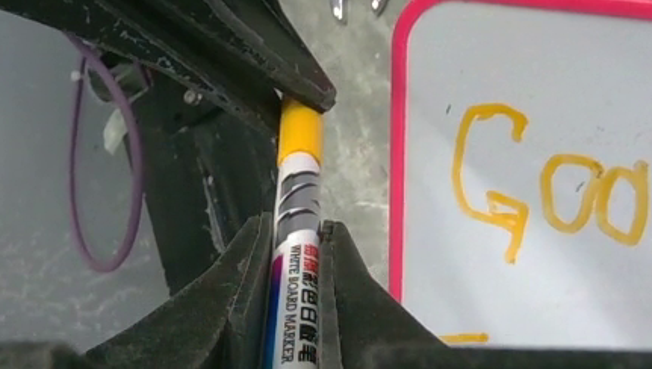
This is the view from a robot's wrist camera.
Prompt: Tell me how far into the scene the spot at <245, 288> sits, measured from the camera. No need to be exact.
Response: The spot at <245, 288> is at a depth of 10cm.

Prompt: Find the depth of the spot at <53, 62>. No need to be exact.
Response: Along the camera's viewing axis, the spot at <53, 62> is 58cm out.

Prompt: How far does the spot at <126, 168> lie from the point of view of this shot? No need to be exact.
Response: The distance from the camera to the spot at <126, 168> is 52cm.

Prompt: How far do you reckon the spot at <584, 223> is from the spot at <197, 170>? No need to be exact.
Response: The actual distance between the spot at <584, 223> and the spot at <197, 170> is close to 32cm.

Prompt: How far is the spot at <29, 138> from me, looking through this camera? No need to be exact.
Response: The z-distance from the camera to the spot at <29, 138> is 58cm.

